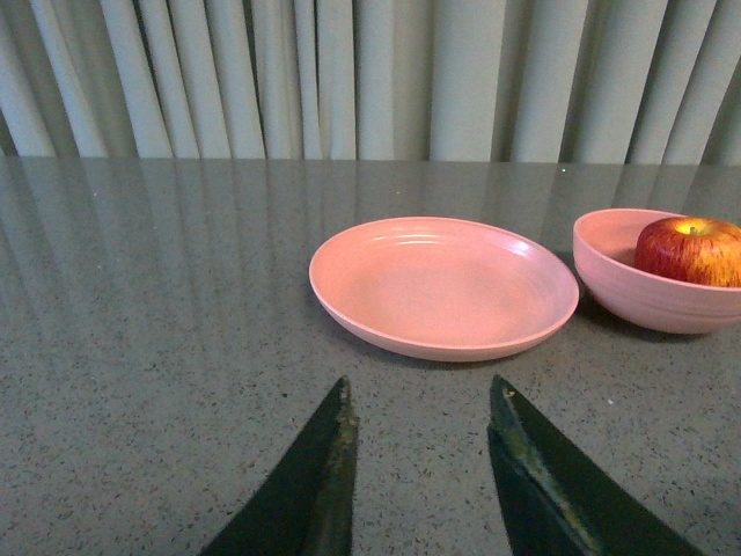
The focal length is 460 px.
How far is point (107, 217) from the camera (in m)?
0.511
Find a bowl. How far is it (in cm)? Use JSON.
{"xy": [648, 295], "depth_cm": 28.9}
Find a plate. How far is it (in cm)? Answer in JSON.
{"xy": [440, 284], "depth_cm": 37.5}
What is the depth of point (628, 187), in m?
0.640
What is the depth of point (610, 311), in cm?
32.8
